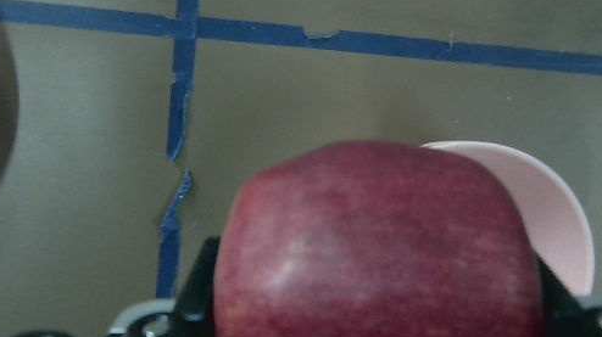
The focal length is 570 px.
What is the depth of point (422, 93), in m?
0.278
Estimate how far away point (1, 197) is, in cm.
26.4
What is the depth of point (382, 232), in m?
0.117
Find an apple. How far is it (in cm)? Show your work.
Location: (378, 295)
Edges: (215, 280), (539, 280)
Size in the image = 539 - 215 = 324 px
Real size ≈ 6.9 cm
Depth = focal length × real size / size in the image = 570 × 6.9 / 324 = 12.1 cm
